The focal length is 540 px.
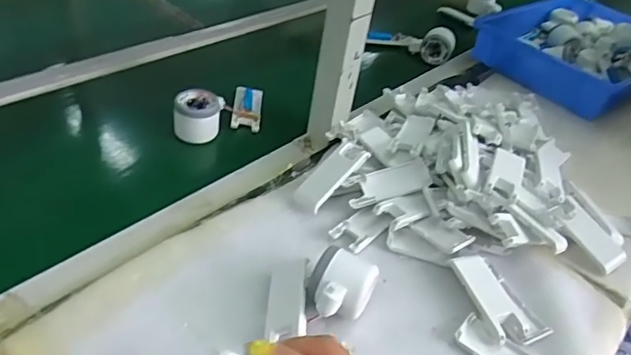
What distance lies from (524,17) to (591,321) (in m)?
0.696

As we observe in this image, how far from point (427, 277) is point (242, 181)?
9.69 inches

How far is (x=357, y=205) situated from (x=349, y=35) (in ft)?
0.657

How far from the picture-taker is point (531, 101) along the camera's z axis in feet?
2.757

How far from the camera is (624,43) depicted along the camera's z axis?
90.4 cm

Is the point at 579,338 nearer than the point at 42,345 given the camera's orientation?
No

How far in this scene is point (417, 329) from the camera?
0.533 m

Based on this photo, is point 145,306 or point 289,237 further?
point 289,237

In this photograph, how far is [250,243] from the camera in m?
0.574

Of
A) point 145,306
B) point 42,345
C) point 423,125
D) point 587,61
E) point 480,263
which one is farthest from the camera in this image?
point 587,61

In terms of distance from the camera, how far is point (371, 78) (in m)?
1.044

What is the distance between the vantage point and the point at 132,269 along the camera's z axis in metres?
0.532

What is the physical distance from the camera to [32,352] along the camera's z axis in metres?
0.447

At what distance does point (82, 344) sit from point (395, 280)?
0.307 metres

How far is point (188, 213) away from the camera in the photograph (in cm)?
60.5

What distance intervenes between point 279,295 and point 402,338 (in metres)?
0.125

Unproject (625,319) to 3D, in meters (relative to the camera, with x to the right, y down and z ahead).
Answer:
(0.339, 0.155, 0.585)

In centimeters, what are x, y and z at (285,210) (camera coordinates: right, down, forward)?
(-3.4, 3.8, 61.6)

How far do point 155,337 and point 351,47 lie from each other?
0.391m

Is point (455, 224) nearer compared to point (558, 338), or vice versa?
point (558, 338)

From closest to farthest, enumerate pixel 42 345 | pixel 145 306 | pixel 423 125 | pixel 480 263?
pixel 42 345 < pixel 145 306 < pixel 480 263 < pixel 423 125

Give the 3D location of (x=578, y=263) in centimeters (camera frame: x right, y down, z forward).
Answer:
(30.4, 9.9, 62.0)

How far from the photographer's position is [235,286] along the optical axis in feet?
1.735
